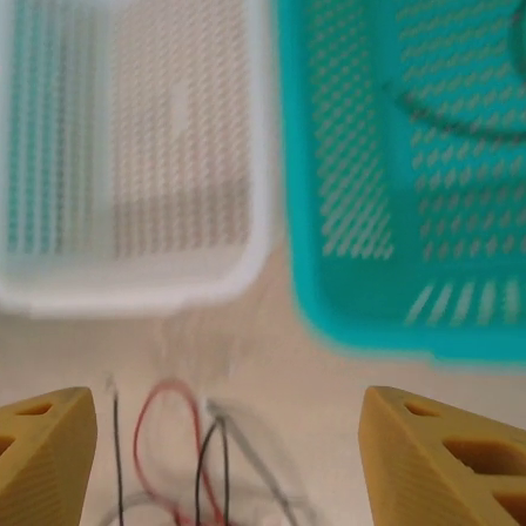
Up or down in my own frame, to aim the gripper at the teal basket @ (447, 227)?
down
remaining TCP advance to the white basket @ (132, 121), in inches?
around 15.1 in
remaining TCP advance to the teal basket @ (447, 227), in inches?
around 7.8 in
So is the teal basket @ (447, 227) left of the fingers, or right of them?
right
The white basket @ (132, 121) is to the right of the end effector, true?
no
